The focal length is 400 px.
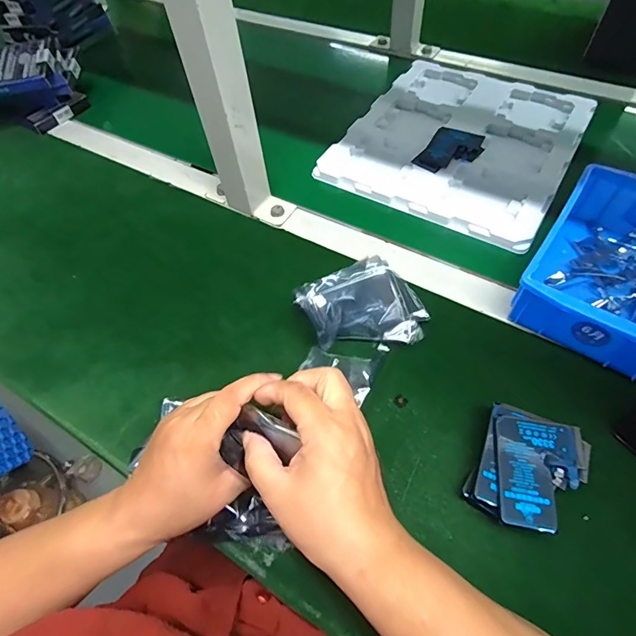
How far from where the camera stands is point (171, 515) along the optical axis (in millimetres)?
266

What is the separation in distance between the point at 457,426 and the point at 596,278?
0.22m

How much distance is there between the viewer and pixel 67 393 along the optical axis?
0.38 metres

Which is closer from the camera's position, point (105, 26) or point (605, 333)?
point (605, 333)

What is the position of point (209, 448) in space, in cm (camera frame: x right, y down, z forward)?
(-7.3, 8.8, 27.0)

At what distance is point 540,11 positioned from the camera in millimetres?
743

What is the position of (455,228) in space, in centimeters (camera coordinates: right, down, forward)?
(16.0, -10.4, 46.6)

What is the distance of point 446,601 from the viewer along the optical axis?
0.20 meters

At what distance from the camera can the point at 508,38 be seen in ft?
2.34

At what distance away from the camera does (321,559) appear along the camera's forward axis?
0.21 m

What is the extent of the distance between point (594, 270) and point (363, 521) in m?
0.36

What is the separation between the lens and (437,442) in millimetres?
332

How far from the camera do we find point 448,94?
61.9 centimetres

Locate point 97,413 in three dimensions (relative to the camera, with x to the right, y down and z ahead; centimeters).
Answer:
(-20.0, 8.6, 36.4)

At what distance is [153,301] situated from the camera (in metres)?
0.44

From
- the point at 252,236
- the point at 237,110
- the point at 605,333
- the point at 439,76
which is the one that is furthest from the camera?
the point at 439,76

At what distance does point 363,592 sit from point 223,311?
0.927 feet

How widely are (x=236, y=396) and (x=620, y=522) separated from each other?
0.956ft

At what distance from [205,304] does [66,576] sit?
24.8 cm

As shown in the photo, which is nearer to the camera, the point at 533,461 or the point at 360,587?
the point at 360,587

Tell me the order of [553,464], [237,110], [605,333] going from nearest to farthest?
1. [553,464]
2. [605,333]
3. [237,110]

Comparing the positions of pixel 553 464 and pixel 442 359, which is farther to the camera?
pixel 442 359

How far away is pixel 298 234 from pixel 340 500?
333 mm
